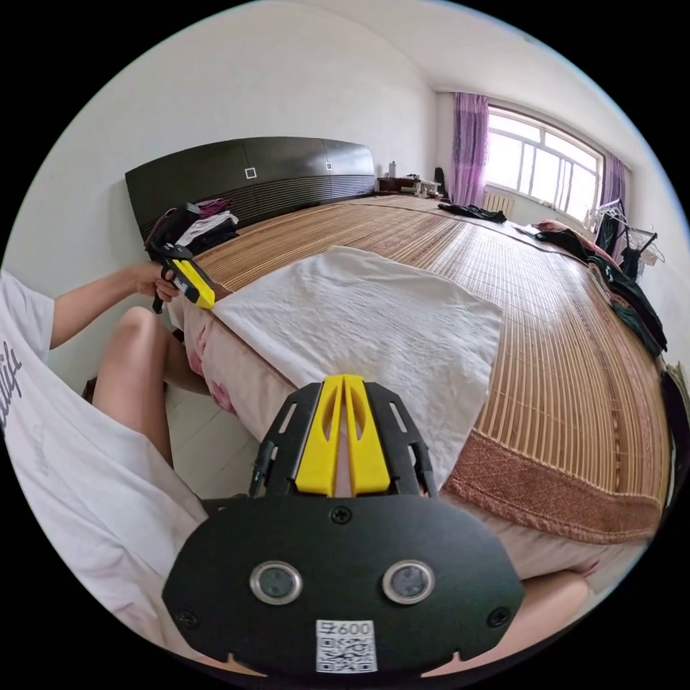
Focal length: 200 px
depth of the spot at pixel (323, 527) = 41 mm
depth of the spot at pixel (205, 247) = 759 mm
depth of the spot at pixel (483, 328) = 279 mm
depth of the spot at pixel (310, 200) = 1566 mm
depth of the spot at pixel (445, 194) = 3335 mm
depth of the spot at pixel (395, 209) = 1045 mm
